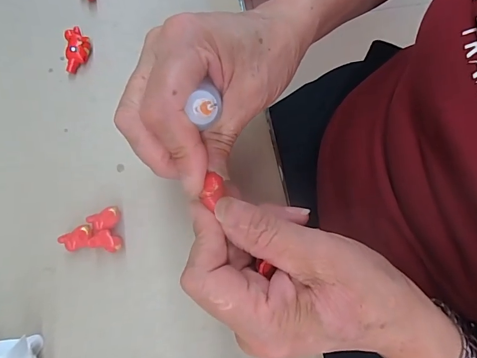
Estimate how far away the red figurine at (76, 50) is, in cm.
29.3
